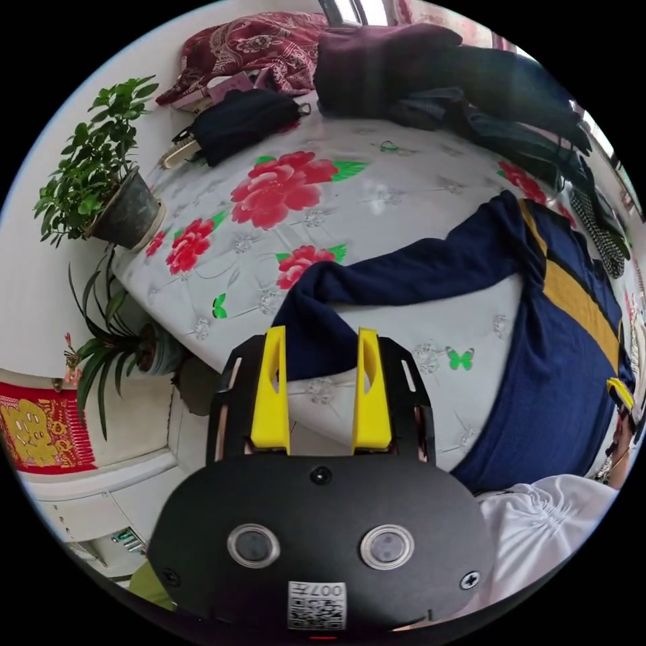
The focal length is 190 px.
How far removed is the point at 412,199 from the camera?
0.646 ft

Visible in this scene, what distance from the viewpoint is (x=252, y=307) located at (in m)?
0.199

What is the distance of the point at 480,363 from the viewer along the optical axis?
154 mm

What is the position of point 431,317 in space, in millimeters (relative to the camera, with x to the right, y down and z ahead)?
(105, -11, 171)

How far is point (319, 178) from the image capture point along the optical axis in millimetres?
228

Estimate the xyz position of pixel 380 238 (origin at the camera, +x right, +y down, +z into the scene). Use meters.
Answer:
(0.062, -0.100, 0.193)

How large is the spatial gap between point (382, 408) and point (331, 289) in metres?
0.130

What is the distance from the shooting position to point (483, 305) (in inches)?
6.45

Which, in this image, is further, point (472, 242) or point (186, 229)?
point (186, 229)

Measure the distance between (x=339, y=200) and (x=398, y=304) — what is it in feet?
0.506

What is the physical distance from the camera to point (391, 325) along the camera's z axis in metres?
0.175

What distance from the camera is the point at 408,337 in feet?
0.558

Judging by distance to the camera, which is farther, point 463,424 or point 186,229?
point 186,229

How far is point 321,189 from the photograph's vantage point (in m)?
0.222

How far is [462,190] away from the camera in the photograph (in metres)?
0.188

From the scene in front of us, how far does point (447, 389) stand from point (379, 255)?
0.152 metres

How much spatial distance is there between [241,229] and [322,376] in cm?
22.3

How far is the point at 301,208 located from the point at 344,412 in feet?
0.808

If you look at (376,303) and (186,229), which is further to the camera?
(186,229)

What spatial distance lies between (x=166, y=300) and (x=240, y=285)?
5.68 inches

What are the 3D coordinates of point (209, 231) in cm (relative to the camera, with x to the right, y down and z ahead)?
(-18.0, -15.1, 24.1)
